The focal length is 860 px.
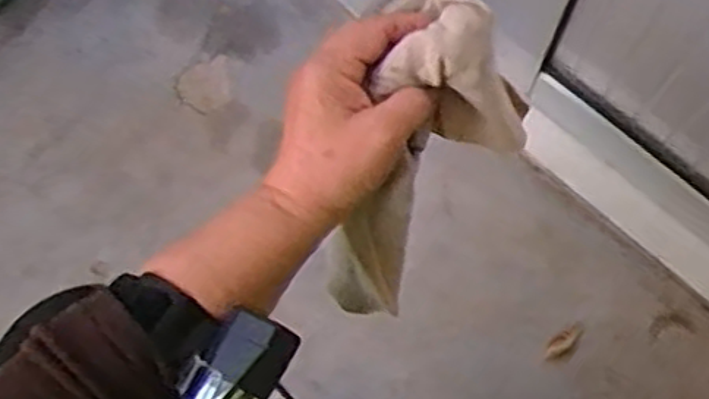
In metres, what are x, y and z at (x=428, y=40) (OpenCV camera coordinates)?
(0.038, -0.082, 0.437)

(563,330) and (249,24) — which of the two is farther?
(249,24)

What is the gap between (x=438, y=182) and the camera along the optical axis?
873 mm

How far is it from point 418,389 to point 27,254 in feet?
1.39

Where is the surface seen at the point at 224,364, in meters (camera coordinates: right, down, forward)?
(-0.058, 0.074, 0.402)

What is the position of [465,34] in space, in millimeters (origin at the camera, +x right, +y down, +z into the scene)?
(56, -84, 431)

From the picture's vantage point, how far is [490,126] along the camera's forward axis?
1.544 ft

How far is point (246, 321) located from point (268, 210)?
0.187 ft

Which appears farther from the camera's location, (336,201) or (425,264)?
(425,264)

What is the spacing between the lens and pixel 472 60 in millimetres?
440

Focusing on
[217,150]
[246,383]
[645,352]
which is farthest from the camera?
[217,150]

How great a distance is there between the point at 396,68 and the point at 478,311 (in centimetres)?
43.8

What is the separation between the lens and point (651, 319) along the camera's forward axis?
81.4cm

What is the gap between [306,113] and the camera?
0.44m

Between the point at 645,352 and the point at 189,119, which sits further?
the point at 189,119

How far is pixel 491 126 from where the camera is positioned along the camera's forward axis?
0.47m

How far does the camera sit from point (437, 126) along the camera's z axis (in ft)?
1.54

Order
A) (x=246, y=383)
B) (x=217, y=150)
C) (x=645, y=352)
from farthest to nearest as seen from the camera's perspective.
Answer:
(x=217, y=150) → (x=645, y=352) → (x=246, y=383)

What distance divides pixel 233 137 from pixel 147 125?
0.10 meters

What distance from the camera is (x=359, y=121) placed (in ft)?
1.42

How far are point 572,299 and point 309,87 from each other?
484 mm

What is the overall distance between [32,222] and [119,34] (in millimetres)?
221

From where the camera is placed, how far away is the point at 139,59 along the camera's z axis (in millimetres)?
953
